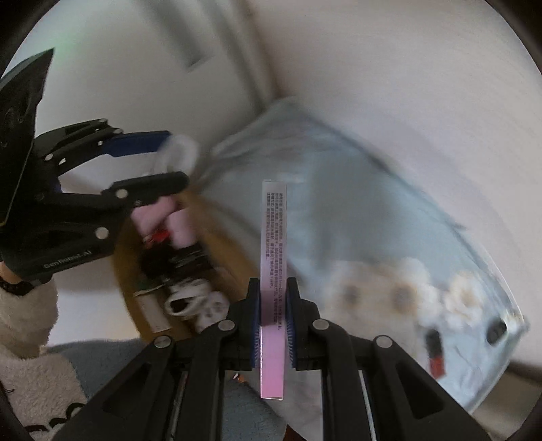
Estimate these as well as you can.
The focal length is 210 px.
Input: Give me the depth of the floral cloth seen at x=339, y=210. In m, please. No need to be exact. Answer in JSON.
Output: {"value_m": 0.32}
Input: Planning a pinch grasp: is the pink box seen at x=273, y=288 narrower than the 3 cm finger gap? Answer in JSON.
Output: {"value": true}
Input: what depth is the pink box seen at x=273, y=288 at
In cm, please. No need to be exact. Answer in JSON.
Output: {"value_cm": 11}
